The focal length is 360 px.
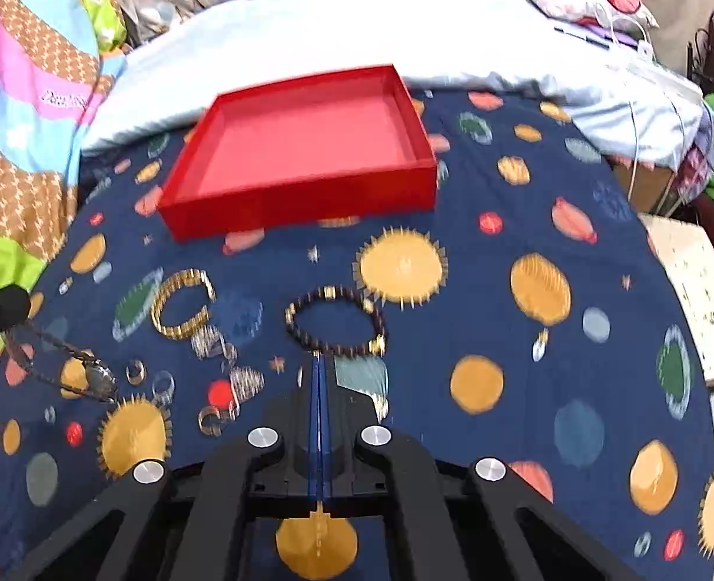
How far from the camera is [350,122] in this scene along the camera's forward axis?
41.0 cm

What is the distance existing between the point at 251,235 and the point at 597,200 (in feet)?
1.109

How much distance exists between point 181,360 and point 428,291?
0.191 meters

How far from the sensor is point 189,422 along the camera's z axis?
0.219 meters

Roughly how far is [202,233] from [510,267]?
0.874ft

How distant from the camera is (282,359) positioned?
0.243 m

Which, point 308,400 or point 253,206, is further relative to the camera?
point 253,206

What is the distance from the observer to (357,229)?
0.986 ft

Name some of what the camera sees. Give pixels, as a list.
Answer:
- necklace [67,365]

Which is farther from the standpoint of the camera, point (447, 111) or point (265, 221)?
point (447, 111)

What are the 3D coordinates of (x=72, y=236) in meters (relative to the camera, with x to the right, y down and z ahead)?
(-0.363, -0.067, 0.361)

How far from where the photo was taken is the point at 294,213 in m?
0.299

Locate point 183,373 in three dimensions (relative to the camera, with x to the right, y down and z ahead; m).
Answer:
(-0.126, 0.062, 0.242)

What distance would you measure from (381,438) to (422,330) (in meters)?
0.170

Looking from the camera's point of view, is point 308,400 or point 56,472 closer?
point 308,400

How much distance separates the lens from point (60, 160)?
1.374 feet

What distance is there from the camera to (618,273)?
0.818 ft

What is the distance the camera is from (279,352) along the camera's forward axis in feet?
0.807
